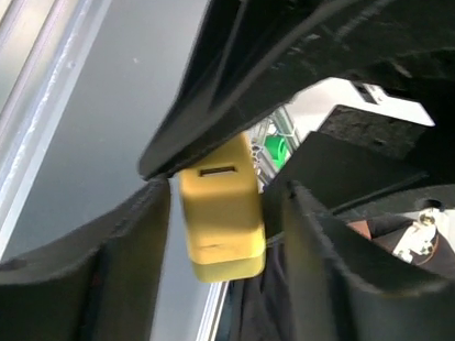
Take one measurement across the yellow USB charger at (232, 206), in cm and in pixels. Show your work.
Real size ~ 2.4 cm
Endpoints: (185, 214), (260, 203)
Size in pixels = sqrt((260 - 185)**2 + (214 - 203)**2) = 76 px
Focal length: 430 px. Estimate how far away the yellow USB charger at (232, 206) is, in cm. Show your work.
Depth = focal length * real size / size in pixels = 430 * 2.4 / 76 = 13.6 cm
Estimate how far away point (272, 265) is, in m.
1.037
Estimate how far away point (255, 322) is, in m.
1.012
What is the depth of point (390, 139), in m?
0.161
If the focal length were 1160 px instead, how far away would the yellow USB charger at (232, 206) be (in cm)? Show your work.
Depth = focal length * real size / size in pixels = 1160 * 2.4 / 76 = 36.6 cm
